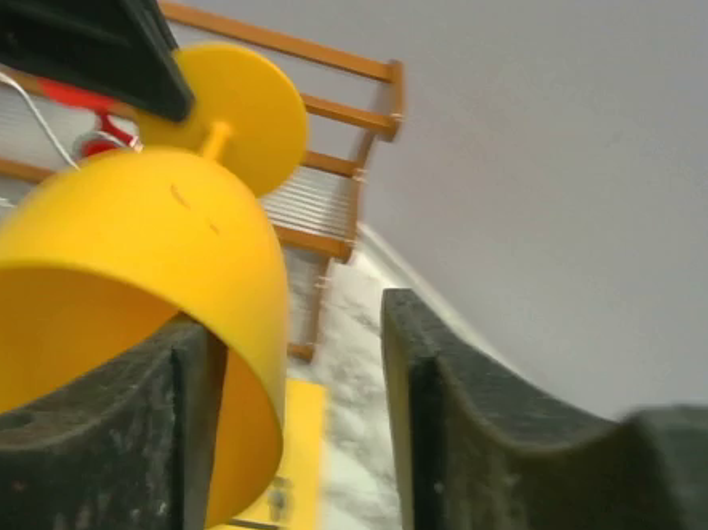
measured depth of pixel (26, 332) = 6.1 in
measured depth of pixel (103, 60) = 9.6 in
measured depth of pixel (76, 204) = 5.3 in
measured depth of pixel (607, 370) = 29.0 in
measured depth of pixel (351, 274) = 33.1 in
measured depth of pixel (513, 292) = 30.7 in
